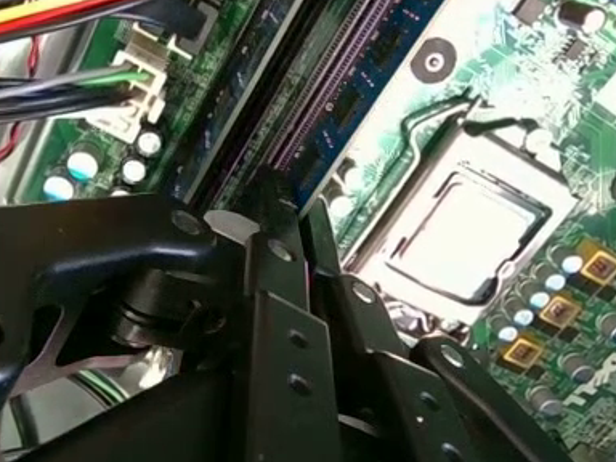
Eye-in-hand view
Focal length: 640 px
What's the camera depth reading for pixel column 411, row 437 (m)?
0.088
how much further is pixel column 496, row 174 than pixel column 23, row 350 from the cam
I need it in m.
0.114
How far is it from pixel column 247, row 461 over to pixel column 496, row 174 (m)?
0.136
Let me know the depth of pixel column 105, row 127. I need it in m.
0.142
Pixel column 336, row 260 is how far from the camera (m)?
0.143
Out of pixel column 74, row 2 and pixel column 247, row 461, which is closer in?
pixel column 247, row 461
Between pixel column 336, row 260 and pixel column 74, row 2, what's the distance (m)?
0.075
